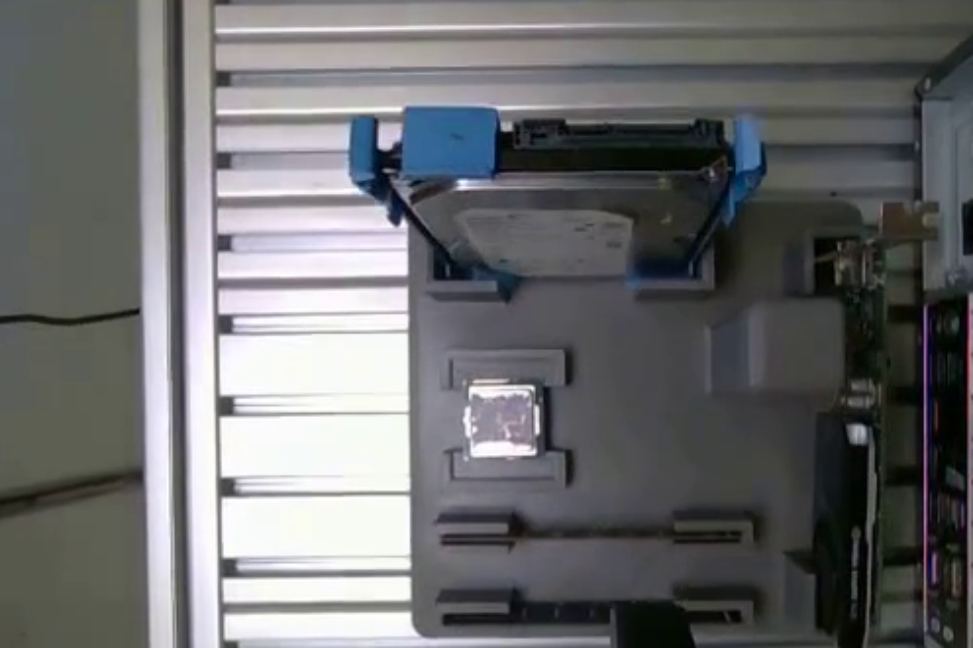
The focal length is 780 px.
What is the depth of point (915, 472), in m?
0.376
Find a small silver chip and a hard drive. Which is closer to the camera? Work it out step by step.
Small silver chip: pixel (501, 417), depth: about 35.4 cm
Hard drive: pixel (565, 226), depth: about 26.8 cm
Depths: 26.8 < 35.4
Closer to the camera: hard drive
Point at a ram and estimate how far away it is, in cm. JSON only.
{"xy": [595, 531], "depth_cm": 36.4}
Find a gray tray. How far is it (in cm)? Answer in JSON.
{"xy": [614, 362], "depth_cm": 36.6}
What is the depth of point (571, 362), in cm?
36.5
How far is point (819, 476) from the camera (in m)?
0.332
